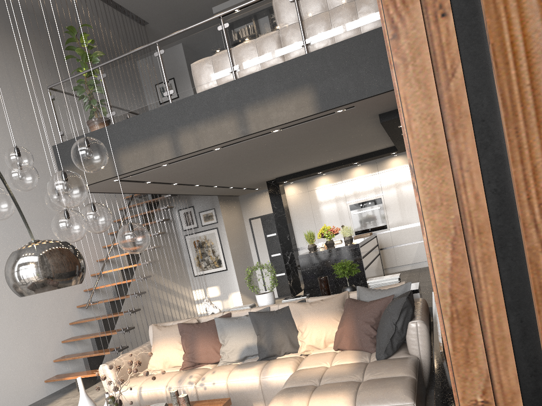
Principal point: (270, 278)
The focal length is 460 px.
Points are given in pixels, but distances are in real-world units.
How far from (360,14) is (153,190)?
4187 millimetres

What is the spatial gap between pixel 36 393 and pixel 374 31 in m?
6.15

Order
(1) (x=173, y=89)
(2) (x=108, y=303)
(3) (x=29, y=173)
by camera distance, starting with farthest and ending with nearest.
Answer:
(2) (x=108, y=303) > (1) (x=173, y=89) > (3) (x=29, y=173)

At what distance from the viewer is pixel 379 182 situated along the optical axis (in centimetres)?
925

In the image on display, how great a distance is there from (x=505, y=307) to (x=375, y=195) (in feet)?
29.8

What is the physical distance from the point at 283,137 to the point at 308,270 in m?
1.98

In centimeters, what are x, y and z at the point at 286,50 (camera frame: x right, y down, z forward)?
(16, -240, 487)

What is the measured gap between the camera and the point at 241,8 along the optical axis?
28.3ft

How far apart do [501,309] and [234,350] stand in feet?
13.4

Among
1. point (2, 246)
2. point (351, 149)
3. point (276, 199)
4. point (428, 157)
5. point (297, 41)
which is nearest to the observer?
point (428, 157)

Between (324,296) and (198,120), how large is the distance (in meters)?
2.44

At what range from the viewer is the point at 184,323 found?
500 cm

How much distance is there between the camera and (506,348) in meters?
0.59

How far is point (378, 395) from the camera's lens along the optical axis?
2.95 meters

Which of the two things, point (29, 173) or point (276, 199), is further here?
point (276, 199)

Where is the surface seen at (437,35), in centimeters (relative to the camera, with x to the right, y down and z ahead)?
(20, -29, 56)

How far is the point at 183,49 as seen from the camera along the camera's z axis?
206 inches

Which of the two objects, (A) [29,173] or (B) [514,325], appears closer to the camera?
(B) [514,325]

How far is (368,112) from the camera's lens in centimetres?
531

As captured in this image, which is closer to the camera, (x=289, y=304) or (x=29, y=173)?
(x=29, y=173)

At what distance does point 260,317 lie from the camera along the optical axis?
15.0ft

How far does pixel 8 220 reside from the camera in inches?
256

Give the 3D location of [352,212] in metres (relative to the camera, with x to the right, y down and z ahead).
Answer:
(1.67, -1.35, 9.50)
